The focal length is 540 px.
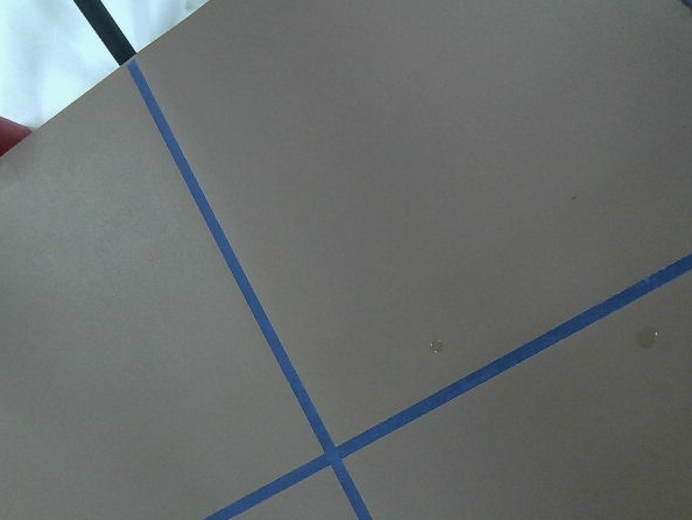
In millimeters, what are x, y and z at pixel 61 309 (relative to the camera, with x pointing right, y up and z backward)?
(-264, -46, -502)

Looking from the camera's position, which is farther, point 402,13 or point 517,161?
point 402,13

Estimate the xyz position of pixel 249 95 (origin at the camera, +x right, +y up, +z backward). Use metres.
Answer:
(-0.084, 0.143, -0.474)

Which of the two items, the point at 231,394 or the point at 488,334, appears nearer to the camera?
the point at 488,334

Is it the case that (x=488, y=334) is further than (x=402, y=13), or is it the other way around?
(x=402, y=13)

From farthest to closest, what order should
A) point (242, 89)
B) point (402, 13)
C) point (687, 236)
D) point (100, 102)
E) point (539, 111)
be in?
point (100, 102) → point (242, 89) → point (402, 13) → point (539, 111) → point (687, 236)

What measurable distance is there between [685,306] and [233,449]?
0.361 metres

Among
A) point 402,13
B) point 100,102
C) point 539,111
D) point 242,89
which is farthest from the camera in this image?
point 100,102

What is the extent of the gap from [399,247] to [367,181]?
2.38 inches

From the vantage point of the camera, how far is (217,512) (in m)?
0.448

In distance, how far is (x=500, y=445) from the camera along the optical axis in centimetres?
39.9

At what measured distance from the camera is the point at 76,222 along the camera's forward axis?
50.6 centimetres

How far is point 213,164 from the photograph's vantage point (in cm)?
47.7

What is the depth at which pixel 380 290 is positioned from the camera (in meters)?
0.431

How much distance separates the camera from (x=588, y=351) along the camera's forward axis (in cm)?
39.0

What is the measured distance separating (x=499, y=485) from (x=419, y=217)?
210 mm

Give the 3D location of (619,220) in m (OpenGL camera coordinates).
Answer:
(0.198, 0.028, -0.393)

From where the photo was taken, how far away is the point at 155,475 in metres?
0.464

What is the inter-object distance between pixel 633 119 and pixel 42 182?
20.30 inches

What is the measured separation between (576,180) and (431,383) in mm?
186

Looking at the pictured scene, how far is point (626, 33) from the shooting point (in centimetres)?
40.3

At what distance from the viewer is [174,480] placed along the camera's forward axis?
0.459 meters

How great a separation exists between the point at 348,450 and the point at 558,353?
17.6 centimetres
